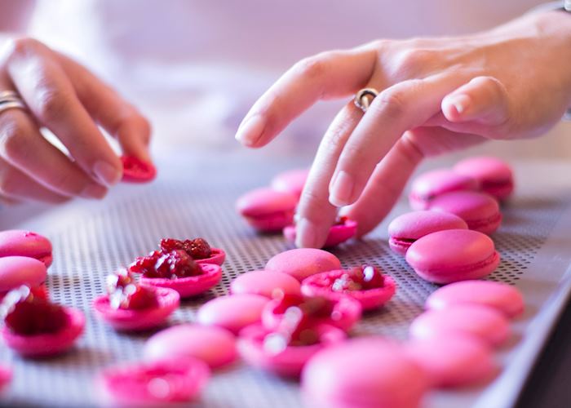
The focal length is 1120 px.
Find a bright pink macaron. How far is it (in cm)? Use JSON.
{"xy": [462, 324], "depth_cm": 48.6}
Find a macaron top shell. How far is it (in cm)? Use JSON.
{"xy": [478, 296], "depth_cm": 51.8}
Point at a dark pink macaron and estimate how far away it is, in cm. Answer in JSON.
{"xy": [453, 256], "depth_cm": 56.5}
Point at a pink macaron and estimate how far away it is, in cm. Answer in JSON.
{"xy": [153, 383], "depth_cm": 44.8}
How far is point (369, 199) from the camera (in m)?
0.689
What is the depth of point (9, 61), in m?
0.692
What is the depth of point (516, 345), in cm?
48.9
